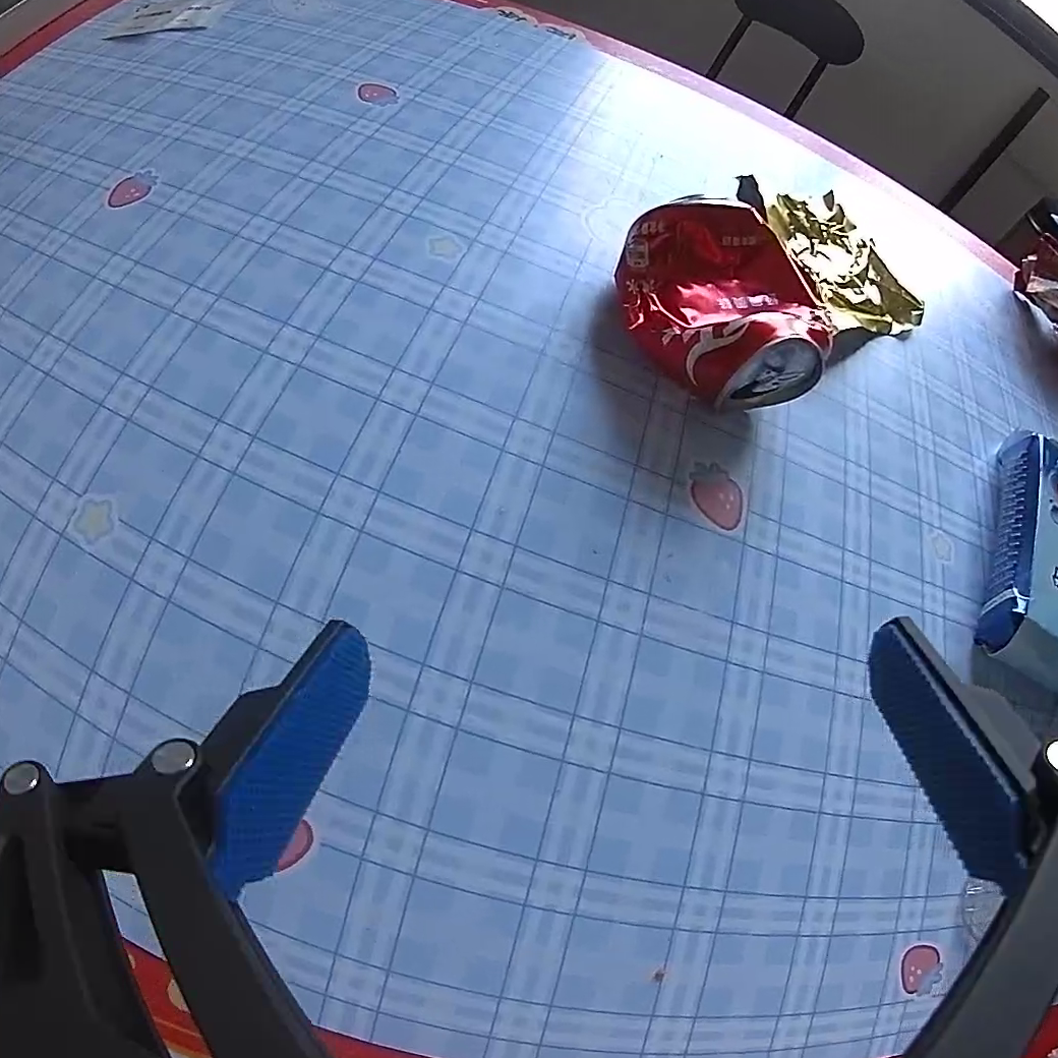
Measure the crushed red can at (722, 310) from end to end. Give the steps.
Actual size ≈ 10.6 cm
Edges: (650, 210), (786, 400)
Size in the image = √((786 - 650)² + (400 - 210)²) = 234 px
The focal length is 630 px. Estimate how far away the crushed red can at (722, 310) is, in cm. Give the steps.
Depth = focal length × actual size / size in the image = 630 × 10.6 / 234 = 28.5 cm
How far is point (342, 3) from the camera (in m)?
0.37
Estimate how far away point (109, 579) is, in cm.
15.3
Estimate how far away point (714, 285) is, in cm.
28.9
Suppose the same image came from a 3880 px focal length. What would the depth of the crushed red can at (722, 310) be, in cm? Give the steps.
Depth = focal length × actual size / size in the image = 3880 × 10.6 / 234 = 175.8 cm
